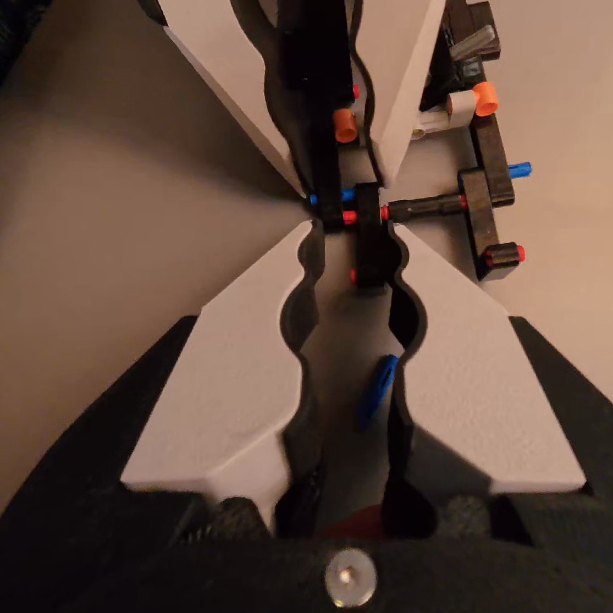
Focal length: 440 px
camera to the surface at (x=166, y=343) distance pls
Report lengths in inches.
About 4 in.
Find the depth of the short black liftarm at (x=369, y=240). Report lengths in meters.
That's 0.14 m.
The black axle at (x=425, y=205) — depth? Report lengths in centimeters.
14 cm or so.
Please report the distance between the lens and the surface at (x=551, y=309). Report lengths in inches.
Its depth is about 6 in.
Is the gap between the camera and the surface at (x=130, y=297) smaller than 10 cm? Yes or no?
no
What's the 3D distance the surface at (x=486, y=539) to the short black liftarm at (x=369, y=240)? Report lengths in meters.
My estimate is 0.10 m.
